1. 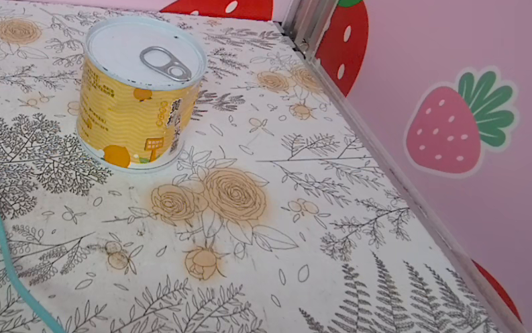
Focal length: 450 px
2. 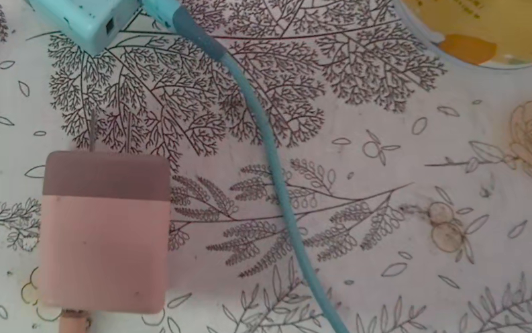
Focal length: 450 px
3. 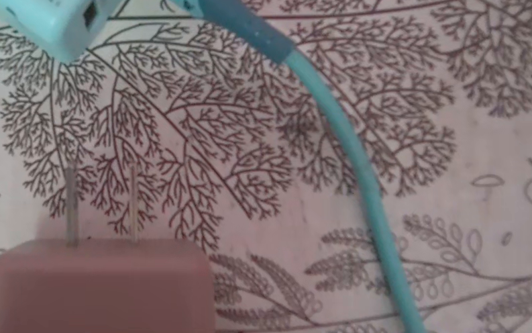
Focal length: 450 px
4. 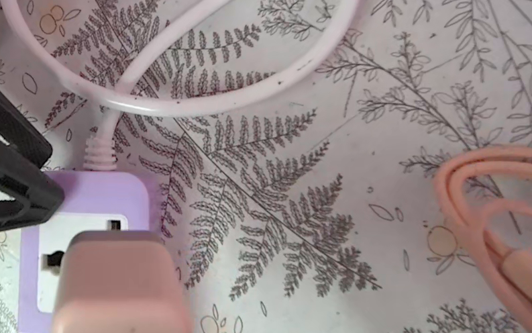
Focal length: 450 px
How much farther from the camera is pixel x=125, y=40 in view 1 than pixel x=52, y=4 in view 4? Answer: 0.073 m
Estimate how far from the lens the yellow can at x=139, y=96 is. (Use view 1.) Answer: 0.236 m
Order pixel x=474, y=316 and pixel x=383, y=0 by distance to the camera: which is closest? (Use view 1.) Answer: pixel x=474, y=316
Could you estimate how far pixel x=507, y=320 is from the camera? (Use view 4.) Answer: 0.201 m
